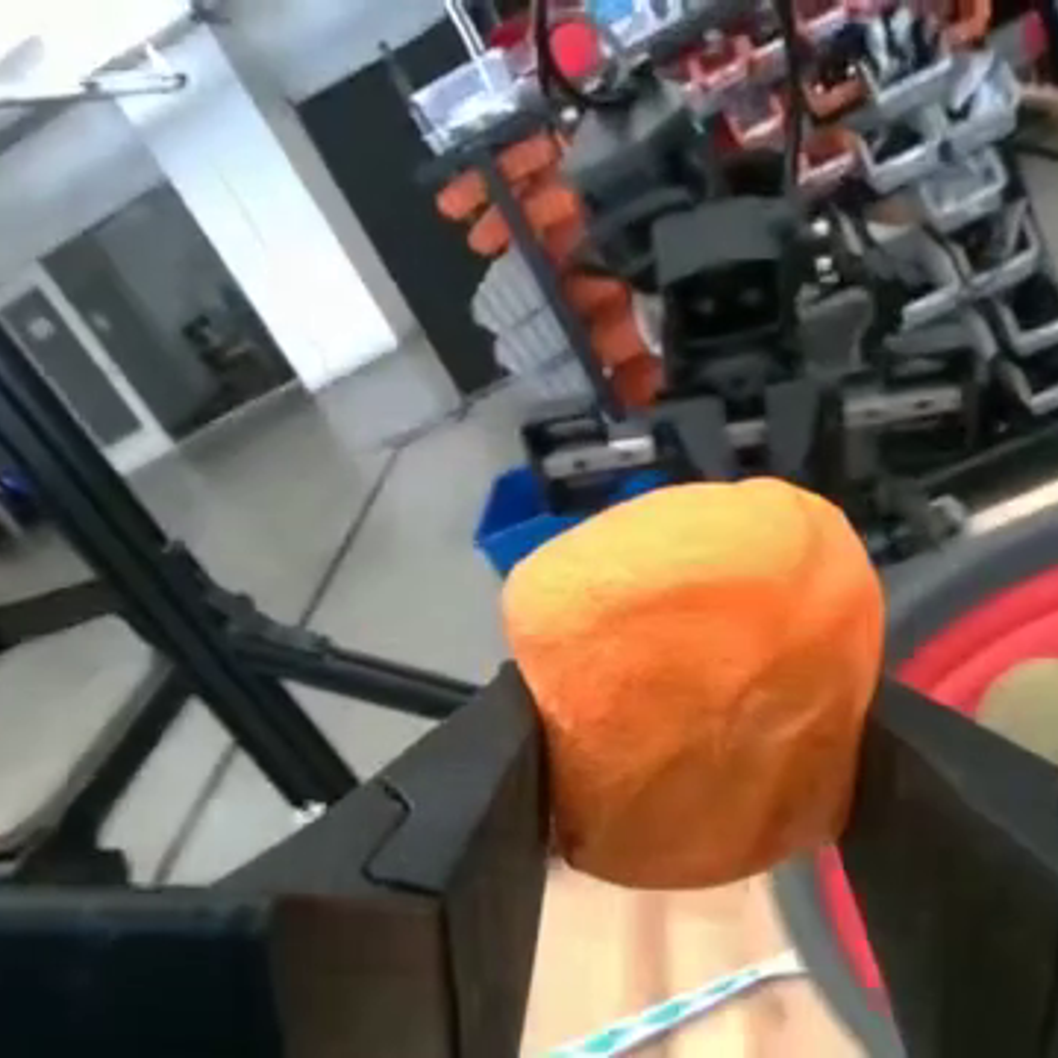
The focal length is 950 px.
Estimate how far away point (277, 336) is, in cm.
511.7
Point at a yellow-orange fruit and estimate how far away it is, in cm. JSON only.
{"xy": [697, 606], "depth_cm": 8.8}
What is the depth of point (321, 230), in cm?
490.8
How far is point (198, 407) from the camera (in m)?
5.213
